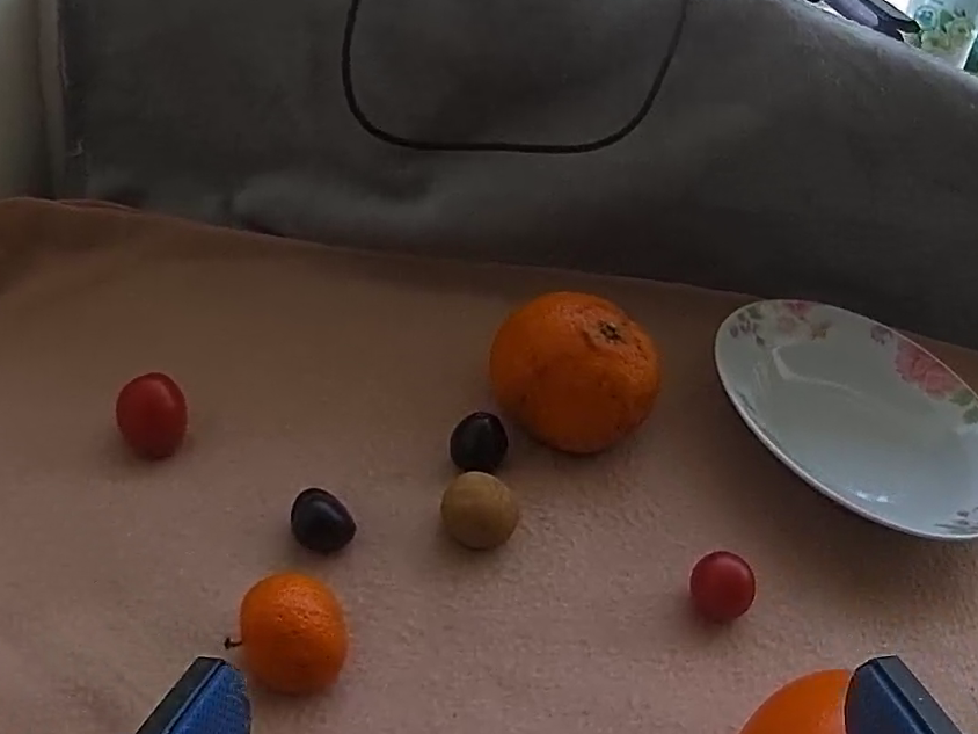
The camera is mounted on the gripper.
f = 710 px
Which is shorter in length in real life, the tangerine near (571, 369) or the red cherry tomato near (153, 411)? the red cherry tomato
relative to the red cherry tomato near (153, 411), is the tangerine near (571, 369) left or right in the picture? right
